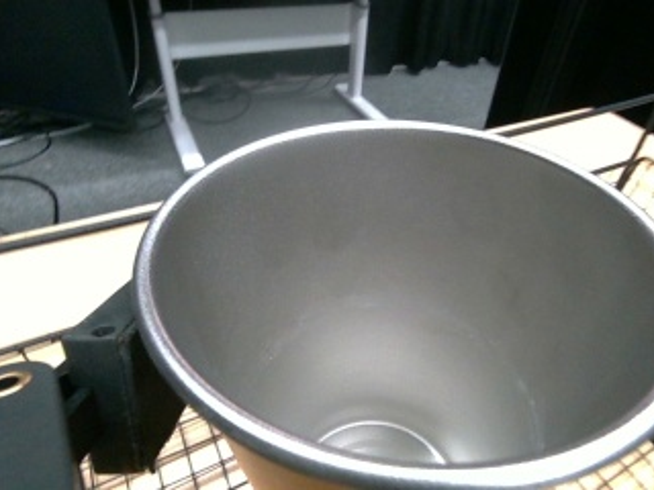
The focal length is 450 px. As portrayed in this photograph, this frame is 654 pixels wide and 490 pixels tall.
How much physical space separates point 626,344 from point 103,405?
0.08m

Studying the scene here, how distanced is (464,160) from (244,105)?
1.84 m

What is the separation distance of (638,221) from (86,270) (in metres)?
0.30

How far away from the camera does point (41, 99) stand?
56.63 inches

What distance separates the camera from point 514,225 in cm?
9.3

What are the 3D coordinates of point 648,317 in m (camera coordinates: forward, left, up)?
(0.065, -0.049, -0.011)

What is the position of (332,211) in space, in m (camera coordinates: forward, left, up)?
(0.101, -0.001, 0.008)

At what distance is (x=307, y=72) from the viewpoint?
2.07 metres

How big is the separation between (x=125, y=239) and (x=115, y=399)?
0.865 ft

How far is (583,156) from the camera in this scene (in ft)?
1.48

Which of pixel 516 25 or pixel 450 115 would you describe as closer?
pixel 516 25

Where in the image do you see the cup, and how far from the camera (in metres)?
(419, 307), 0.124 metres

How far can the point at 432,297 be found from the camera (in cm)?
11.9

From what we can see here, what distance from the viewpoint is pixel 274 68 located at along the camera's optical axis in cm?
201.8

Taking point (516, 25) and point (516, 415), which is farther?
point (516, 25)

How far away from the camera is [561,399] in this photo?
0.09 m

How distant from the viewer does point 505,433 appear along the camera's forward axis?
104 millimetres

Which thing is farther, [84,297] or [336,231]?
[84,297]
